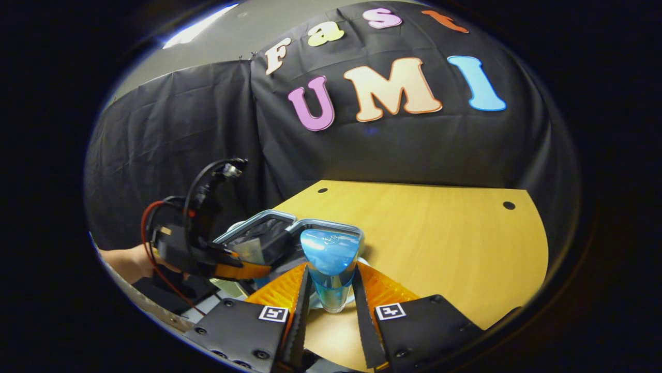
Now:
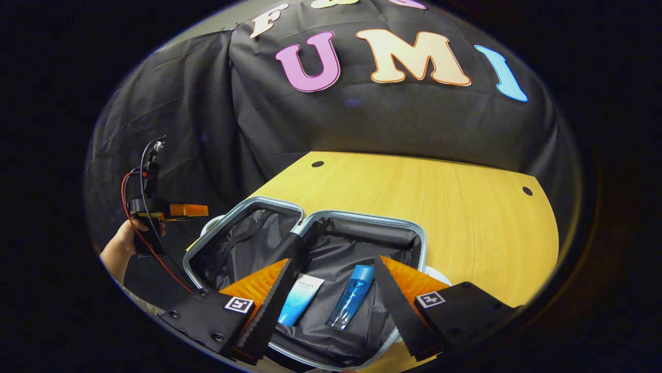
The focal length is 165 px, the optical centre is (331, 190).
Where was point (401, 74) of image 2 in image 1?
[379, 112]
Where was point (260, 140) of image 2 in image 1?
[281, 168]
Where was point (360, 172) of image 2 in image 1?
[351, 196]
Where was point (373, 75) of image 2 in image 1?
[358, 116]
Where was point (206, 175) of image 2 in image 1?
[235, 193]
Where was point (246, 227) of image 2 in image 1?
[260, 229]
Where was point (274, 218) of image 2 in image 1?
[279, 224]
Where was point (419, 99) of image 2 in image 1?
[396, 132]
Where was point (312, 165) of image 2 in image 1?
[318, 191]
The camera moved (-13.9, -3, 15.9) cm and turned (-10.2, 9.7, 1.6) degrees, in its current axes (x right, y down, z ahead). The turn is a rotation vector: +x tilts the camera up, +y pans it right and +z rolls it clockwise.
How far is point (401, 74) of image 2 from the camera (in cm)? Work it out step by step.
Same point in image 1: (379, 112)
Lens distortion: too large to triangulate
Depth ≈ 40.1 cm
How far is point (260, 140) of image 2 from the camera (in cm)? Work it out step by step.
Same point in image 1: (281, 168)
Lens distortion: too large to triangulate
Depth ≈ 82.7 cm
